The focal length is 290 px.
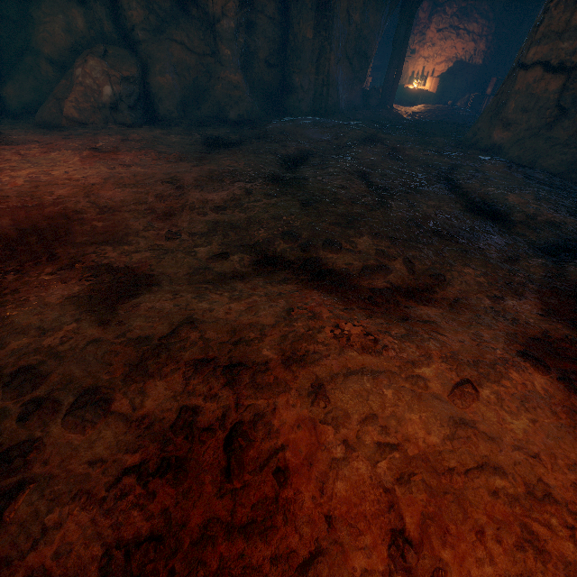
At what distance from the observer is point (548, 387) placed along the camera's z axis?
179 centimetres

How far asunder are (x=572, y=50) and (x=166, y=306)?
7932 millimetres

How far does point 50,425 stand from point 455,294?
2960mm

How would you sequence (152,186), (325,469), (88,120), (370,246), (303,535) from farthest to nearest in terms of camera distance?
(88,120)
(152,186)
(370,246)
(325,469)
(303,535)

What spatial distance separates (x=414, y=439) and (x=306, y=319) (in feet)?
2.99

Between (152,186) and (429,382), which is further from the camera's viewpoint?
(152,186)

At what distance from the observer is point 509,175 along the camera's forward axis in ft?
17.7

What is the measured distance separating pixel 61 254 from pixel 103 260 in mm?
380

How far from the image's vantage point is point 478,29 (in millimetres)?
12438

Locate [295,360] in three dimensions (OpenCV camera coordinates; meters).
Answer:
(0.04, 0.42, 1.69)

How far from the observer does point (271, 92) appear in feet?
30.3

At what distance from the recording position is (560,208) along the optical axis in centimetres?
426

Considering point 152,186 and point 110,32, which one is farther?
point 110,32

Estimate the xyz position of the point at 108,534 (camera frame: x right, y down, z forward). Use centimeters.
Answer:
(-70, 96, 112)

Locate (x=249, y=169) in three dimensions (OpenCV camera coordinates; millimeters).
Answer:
(-599, -1824, 4406)

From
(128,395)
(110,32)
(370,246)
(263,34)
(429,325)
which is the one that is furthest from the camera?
(263,34)

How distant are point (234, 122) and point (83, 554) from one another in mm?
8688

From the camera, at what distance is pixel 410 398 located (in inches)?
62.8

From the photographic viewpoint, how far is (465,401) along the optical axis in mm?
1614

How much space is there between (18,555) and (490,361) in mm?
2499

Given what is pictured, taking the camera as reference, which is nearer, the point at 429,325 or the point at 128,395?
the point at 128,395

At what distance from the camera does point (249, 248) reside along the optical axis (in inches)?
111

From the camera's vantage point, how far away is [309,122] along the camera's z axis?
24.8ft
